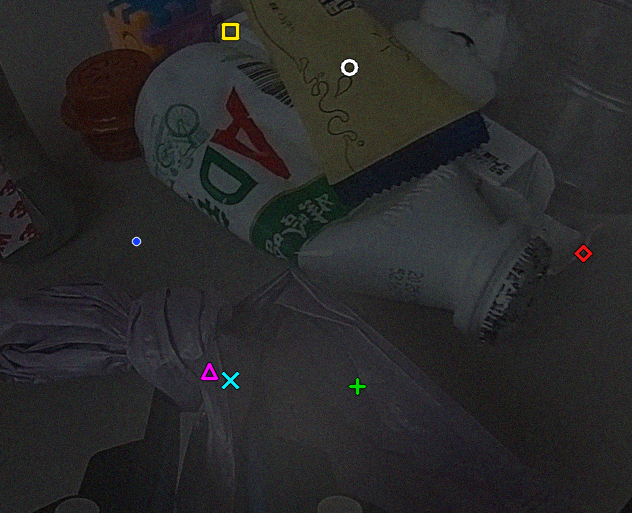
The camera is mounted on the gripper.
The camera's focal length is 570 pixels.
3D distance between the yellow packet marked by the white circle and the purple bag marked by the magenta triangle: 10 cm
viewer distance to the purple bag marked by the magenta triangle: 11 cm
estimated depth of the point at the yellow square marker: 22 cm
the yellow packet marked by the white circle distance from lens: 16 cm
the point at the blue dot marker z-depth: 18 cm
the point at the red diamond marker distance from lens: 18 cm
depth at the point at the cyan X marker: 11 cm
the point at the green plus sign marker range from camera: 13 cm
